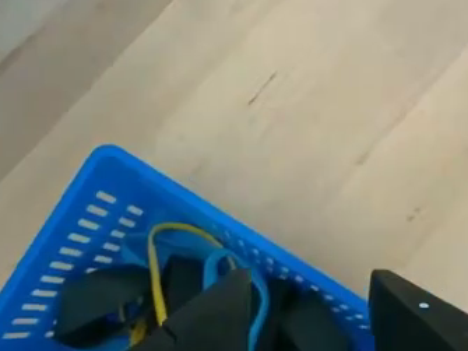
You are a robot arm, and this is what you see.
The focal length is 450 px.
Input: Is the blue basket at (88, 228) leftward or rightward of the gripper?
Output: From what I can see, left.
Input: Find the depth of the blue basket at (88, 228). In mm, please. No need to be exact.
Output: Around 199 mm.
